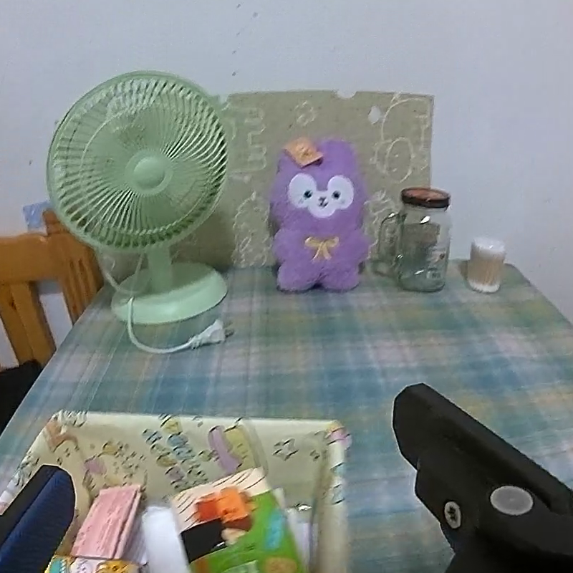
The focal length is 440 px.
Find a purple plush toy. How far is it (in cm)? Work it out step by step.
Location: (319, 187)
Edge pixels: (273, 217), (362, 211)
Apparent span = √((362 - 273)² + (217 - 211)²) = 89 px
Actual span ≈ 12.8 cm
Distance = focal length × actual span / apparent span = 440 × 12.8 / 89 = 63.3 cm
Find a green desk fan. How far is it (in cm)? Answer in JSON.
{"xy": [135, 165], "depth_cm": 43.1}
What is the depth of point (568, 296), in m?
0.719
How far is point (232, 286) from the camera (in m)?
0.658
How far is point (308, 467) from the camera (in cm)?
27.2
